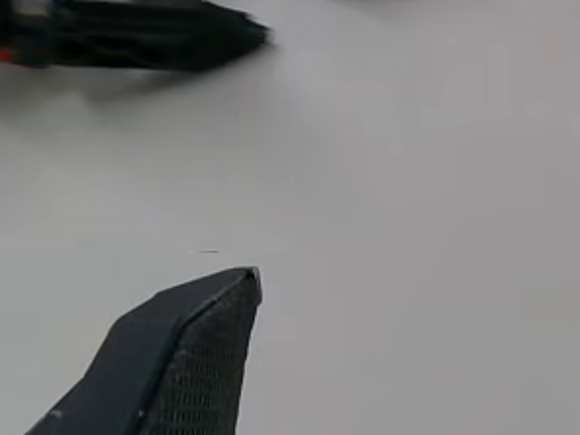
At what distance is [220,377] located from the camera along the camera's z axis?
8.8 centimetres

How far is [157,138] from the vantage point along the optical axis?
28.1 cm

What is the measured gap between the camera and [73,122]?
293 mm

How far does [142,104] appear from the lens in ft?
0.97

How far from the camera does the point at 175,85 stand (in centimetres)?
30.2

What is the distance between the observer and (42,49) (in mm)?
283

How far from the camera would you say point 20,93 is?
31.0cm

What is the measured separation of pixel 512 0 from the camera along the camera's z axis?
311 mm
